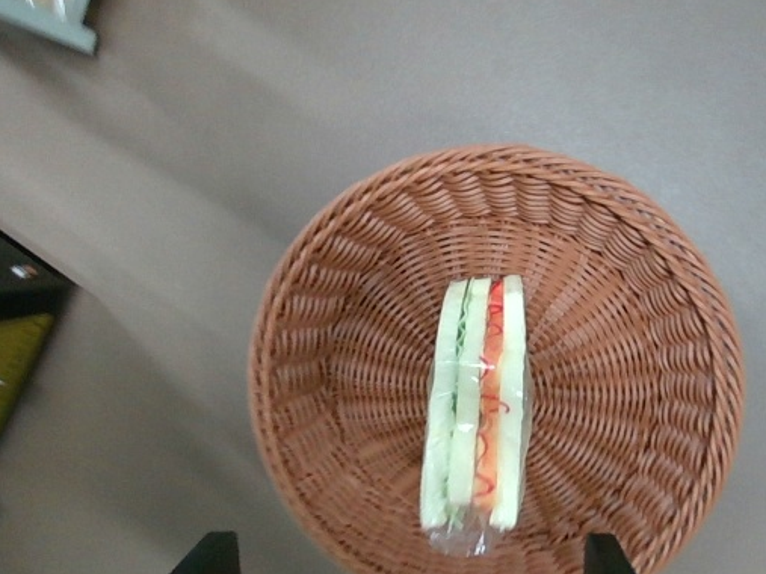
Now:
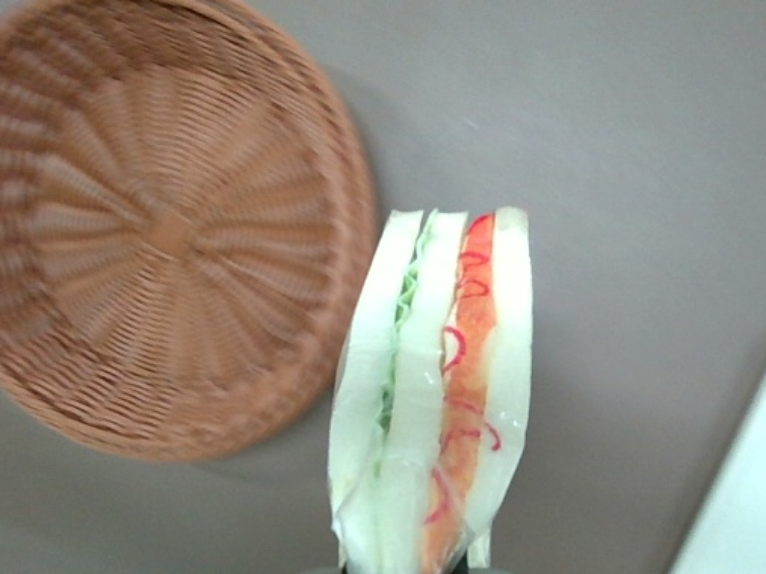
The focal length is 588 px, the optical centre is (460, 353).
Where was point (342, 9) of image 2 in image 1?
[725, 208]
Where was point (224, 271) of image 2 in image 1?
hidden
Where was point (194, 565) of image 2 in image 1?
out of view
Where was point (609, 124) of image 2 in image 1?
out of view
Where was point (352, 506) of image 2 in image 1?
moved
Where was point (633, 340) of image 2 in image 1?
out of view
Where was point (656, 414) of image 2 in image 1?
out of view
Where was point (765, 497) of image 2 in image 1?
out of view
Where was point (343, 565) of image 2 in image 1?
on the gripper
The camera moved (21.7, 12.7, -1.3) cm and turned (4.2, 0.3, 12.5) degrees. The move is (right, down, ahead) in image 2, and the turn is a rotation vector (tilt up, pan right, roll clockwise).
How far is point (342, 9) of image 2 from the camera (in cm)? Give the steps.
Match in image 1: (725, 208)
Lens distortion: small
Corrected for the turn = (725, 208) rotated by (-4.2, -0.3, -12.5) degrees = (684, 201)
Disparity in x = 684 - 342 = 342 px
Pixels from centre = 684 - 460 = 224 px
Depth = (focal length * move right - pixels from centre * move ahead) / disparity = (588 * 21.7 - 224 * (-1.3)) / 342 = (12759.6 - (-291.2)) / 342 = 13050.8 / 342 = 38.2 cm
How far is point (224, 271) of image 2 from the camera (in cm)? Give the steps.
Match in image 1: hidden, so can't triangulate
Depth: about 39.6 cm
